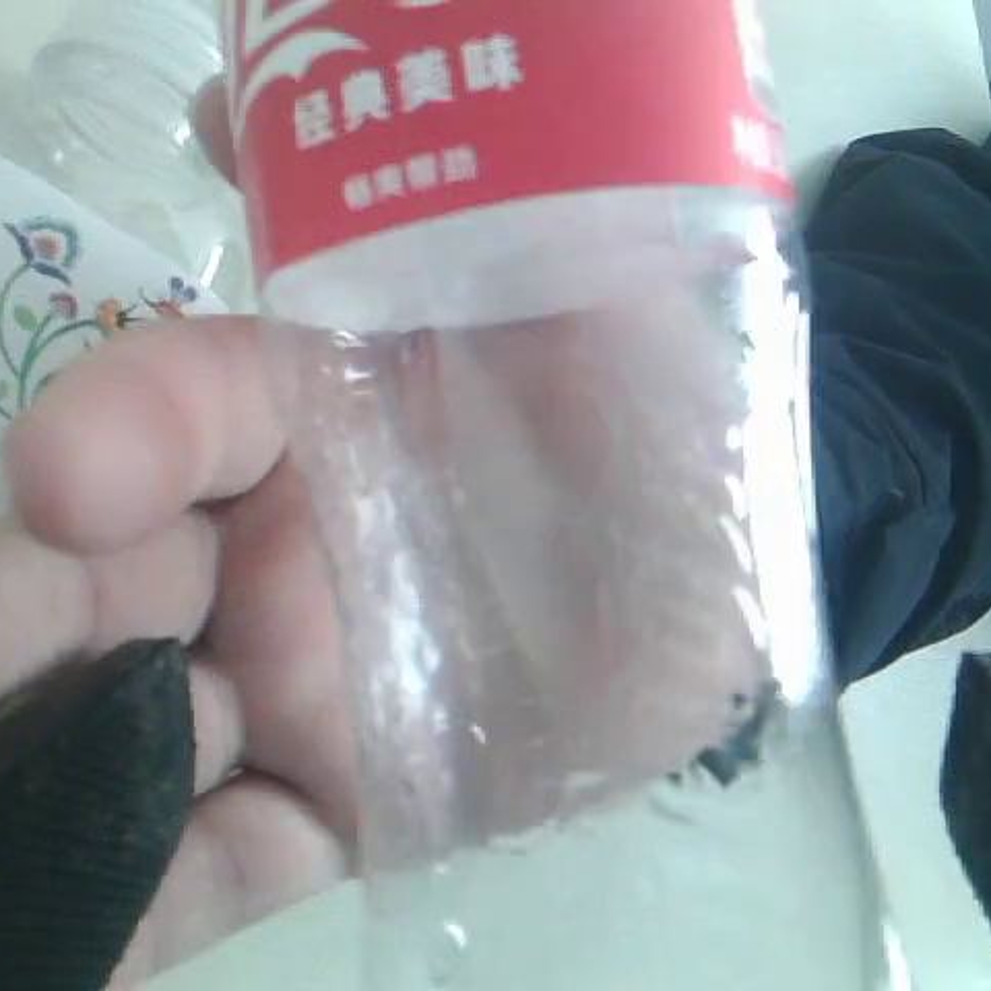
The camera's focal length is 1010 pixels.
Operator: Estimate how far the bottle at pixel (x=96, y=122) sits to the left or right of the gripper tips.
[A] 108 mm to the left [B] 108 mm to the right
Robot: [A]
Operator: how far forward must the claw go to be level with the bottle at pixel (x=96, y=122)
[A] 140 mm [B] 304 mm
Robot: [A]
